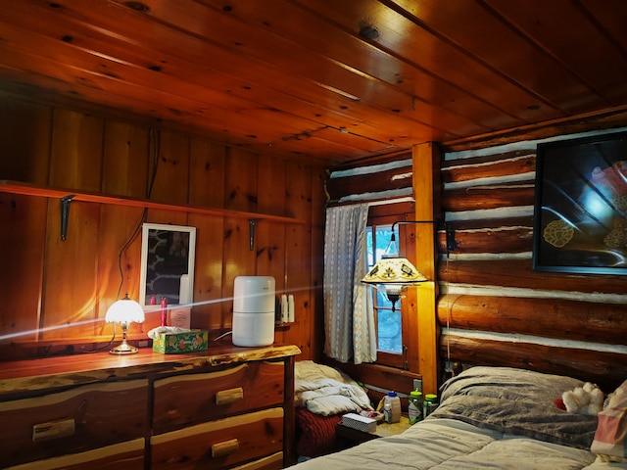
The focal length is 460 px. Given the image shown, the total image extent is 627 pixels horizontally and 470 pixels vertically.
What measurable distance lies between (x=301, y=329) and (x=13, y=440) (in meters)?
1.98

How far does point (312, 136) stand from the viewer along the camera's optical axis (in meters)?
2.92

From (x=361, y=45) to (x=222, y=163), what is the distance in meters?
1.53

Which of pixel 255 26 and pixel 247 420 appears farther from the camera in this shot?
pixel 247 420

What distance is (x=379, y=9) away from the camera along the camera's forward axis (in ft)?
4.98

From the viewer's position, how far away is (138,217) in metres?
2.63

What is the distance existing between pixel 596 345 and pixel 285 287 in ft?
6.35

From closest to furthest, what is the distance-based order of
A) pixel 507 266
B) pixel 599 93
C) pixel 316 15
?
pixel 316 15
pixel 599 93
pixel 507 266

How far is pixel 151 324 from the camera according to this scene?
8.63 ft

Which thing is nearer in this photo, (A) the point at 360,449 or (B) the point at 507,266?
(A) the point at 360,449

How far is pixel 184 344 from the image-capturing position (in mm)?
2400

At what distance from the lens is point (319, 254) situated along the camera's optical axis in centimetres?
360

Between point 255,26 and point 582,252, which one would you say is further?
point 582,252

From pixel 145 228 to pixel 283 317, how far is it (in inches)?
43.6

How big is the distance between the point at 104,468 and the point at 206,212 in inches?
57.8

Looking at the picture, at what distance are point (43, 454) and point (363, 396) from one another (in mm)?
1812

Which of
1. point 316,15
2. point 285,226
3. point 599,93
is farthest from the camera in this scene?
point 285,226

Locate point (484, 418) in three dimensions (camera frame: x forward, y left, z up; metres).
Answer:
(2.06, -0.77, -0.82)

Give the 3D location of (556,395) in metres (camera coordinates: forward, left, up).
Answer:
(2.08, -1.10, -0.72)

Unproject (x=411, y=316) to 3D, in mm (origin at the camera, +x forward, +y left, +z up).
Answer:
(3018, -646, -537)

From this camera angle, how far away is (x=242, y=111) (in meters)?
2.46

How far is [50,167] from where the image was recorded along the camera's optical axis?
234 centimetres

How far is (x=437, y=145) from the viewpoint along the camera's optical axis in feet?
9.75
